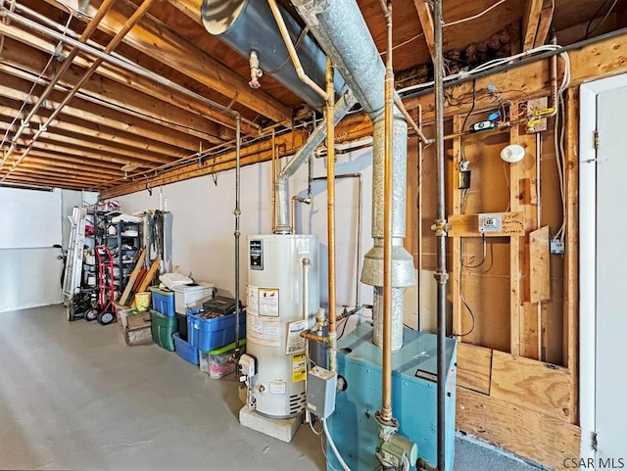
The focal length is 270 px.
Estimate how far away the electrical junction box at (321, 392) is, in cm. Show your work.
Edge pixels: (323, 368), (319, 419)
Actual span ≈ 25.1 cm
Apparent span = √((323 − 319)² + (419 − 368)²) = 51 px
Distance from the camera = focal length × actual span / apparent span = 270 × 25.1 / 51 = 132.9 cm
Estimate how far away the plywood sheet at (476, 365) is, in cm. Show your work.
Edge pixels: (474, 345), (474, 390)
Actual span ≈ 31.8 cm
Apparent span = 390 − 345 = 45 px
Distance from the camera = focal length × actual span / apparent span = 270 × 31.8 / 45 = 190.8 cm
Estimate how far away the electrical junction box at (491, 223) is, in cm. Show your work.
Edge pixels: (478, 223), (502, 223)
Actual span ≈ 16.2 cm
Apparent span = 502 − 478 = 24 px
Distance from the camera = focal length × actual span / apparent span = 270 × 16.2 / 24 = 182.2 cm
